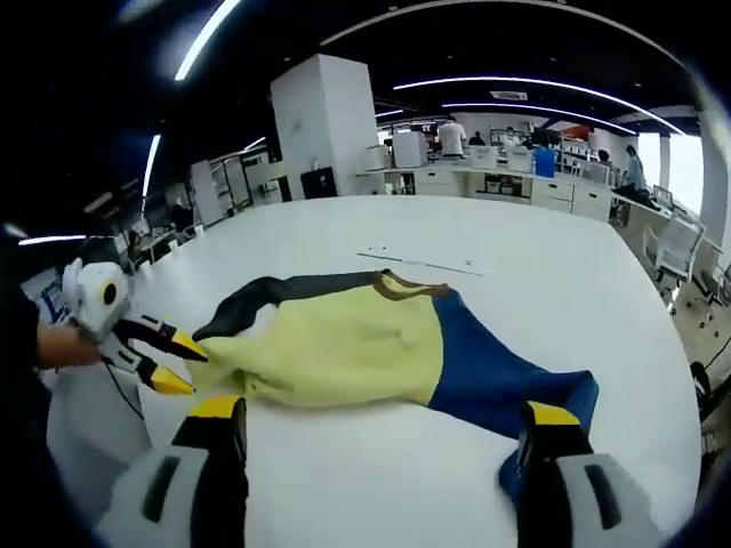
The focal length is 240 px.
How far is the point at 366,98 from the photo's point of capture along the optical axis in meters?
2.499

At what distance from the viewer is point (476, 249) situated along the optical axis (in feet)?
1.651

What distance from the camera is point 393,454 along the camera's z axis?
18.5 cm

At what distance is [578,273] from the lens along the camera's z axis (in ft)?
1.214

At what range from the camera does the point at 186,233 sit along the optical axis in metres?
3.579

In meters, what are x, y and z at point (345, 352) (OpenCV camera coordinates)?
(-0.042, 0.077, 0.300)

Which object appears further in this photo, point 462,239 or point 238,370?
point 462,239

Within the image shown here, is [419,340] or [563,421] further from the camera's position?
[419,340]

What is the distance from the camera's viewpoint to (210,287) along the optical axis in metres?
0.557

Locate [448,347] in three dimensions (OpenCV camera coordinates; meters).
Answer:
(0.085, 0.067, 0.279)

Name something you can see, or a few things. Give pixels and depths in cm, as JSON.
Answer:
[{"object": "single garment", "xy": [366, 343], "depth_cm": 30.8}, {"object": "white table", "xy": [571, 285], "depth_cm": 34.4}]

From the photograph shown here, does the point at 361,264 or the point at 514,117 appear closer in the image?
the point at 361,264

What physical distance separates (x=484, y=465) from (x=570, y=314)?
272mm

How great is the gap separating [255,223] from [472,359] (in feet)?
4.159

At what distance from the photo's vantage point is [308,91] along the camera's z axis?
2.073 m

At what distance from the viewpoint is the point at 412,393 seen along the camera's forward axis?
234 mm

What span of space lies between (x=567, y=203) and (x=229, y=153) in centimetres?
682.7

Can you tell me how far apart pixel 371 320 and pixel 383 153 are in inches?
97.96
